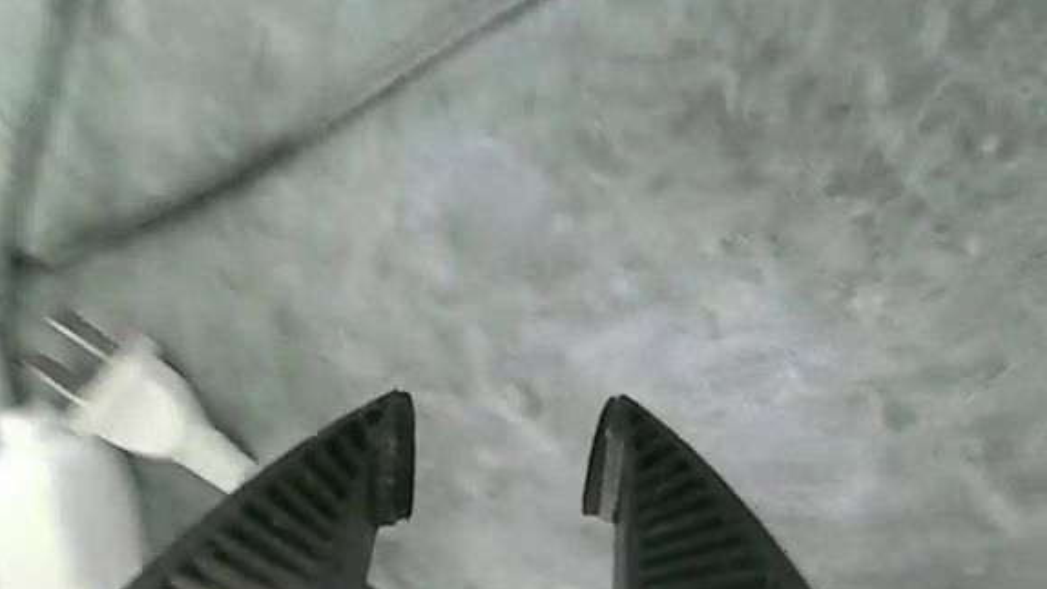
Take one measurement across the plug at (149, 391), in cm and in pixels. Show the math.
Real size ≈ 2.2 cm
Edges: (126, 450), (162, 360)
Apparent size = √((162 - 126)² + (450 - 360)²) = 97 px
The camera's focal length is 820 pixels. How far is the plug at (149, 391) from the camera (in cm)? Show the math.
Depth = focal length · real size / apparent size = 820 · 2.2 / 97 = 18.6 cm
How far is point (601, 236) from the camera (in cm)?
16.9
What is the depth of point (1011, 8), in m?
0.151
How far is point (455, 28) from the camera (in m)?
0.155
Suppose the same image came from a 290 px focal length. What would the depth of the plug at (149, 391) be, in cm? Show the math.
Depth = focal length · real size / apparent size = 290 · 2.2 / 97 = 6.6 cm
